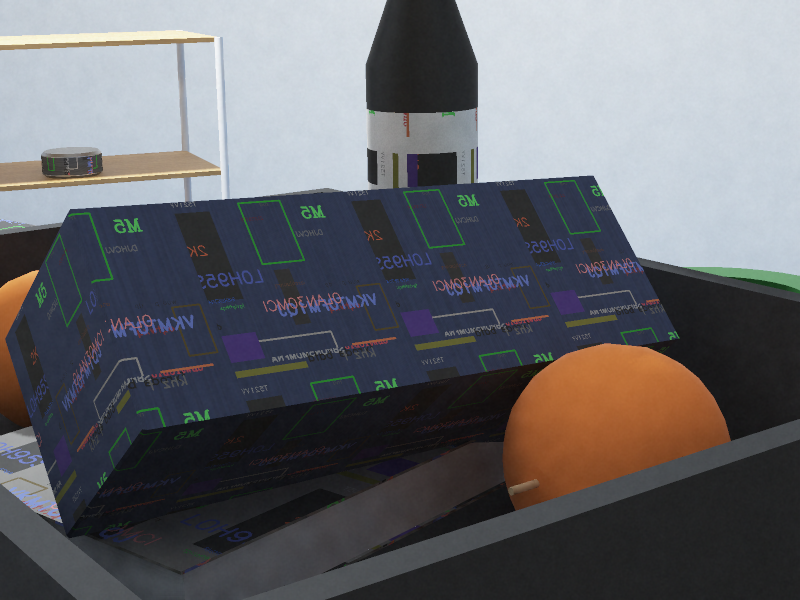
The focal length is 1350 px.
What distance separates the spot at (696, 594) from the camera? Give it in millimetres. Number only.
323
distance from camera to the box seen at (307, 333)? Give it in millimetres. Number only.
392
Quick check: how far is the box seen at (307, 333) from the spot at (696, 594)? Give it in millimetres. Number only.
134
Which one is closer to the lens, the spot at (715, 246) or the spot at (459, 353), in this image?
spot at (459, 353)
Of the spot at (29, 502) and the spot at (418, 552), is the latter farther from the camera?
Nope
What's the z-distance of the spot at (468, 522) from the camera? Give it in millimetres. Number only.
467
Could you estimate how far the spot at (559, 314) is from the camera? Give it in millimetres. Number only.
446
